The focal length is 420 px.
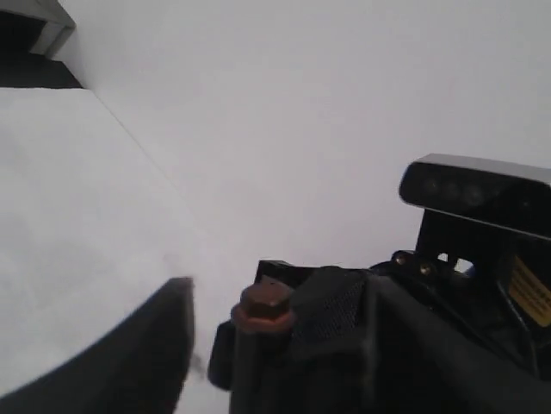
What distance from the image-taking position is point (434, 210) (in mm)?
207

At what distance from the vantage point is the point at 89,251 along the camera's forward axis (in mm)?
546

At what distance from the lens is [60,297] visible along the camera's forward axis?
1.565 ft

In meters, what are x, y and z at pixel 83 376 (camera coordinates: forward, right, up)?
(0.084, -0.038, -0.037)

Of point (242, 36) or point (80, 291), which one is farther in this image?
point (242, 36)

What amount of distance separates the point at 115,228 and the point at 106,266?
71 mm

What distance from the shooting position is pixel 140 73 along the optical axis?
0.717 metres

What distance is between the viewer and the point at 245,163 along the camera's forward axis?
0.699 meters

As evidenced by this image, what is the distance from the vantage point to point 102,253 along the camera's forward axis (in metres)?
0.559

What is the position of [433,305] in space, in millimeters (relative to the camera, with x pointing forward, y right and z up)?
(182, 67, -50)

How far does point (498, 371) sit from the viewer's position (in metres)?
0.081

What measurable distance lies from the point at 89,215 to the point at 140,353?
536mm

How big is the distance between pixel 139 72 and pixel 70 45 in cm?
14.4

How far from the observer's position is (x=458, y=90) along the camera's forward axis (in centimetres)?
57.7

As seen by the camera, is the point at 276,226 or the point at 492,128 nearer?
the point at 492,128

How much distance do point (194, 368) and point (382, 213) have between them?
599 millimetres

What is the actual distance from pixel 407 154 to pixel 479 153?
3.70 inches

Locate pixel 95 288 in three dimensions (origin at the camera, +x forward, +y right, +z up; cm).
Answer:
(51.9, -21.8, -12.1)

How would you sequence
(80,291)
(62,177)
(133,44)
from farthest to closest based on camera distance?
(133,44) > (62,177) > (80,291)

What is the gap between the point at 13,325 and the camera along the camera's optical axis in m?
0.419

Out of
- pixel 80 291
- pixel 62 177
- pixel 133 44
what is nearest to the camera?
pixel 80 291

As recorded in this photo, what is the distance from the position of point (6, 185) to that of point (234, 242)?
1.153 feet

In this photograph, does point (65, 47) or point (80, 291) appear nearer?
point (80, 291)
